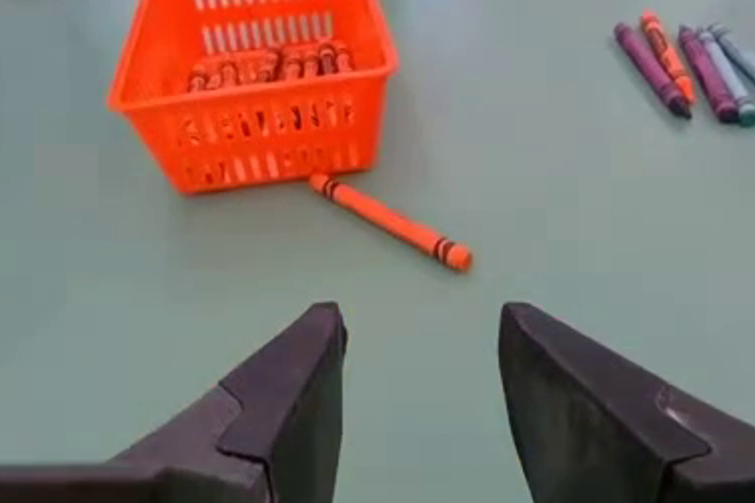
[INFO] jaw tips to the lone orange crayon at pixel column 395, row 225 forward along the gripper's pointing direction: 0.19 m
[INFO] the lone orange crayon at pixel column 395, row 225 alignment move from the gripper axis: right by 0.01 m, down by 0.05 m
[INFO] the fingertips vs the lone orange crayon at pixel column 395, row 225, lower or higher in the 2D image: lower
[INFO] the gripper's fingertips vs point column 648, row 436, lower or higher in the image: higher
